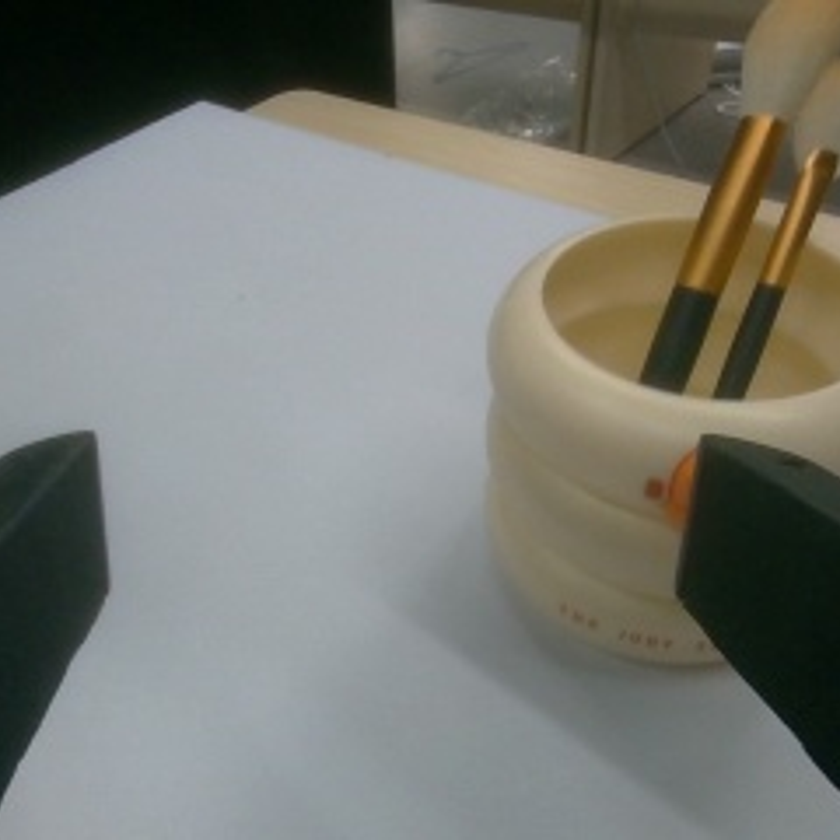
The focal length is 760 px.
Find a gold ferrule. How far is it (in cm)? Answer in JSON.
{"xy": [736, 190], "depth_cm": 19.8}
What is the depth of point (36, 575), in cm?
7.8
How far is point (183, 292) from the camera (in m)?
0.403
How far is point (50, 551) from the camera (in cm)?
8.1
